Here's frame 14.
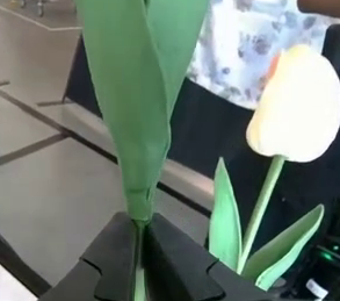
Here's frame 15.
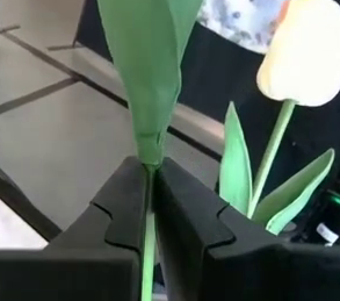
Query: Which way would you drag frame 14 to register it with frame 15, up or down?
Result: Up
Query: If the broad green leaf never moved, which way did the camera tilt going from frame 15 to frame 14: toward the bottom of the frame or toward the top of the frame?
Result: Toward the top of the frame
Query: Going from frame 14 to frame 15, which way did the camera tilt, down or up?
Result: Down
